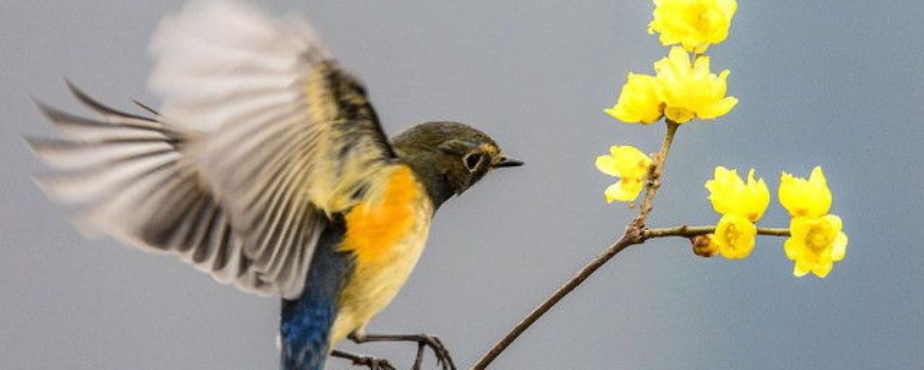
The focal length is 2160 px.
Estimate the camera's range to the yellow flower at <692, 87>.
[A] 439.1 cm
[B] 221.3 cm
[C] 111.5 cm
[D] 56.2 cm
D
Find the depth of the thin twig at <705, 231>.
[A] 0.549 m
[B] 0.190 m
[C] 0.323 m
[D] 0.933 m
A
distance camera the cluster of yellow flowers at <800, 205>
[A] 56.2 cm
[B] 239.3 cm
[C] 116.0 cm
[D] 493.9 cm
A
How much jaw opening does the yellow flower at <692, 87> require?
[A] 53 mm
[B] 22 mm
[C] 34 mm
B
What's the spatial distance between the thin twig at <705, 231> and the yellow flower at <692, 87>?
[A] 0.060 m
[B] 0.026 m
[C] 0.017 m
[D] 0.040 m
D
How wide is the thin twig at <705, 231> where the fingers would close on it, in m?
0.002 m
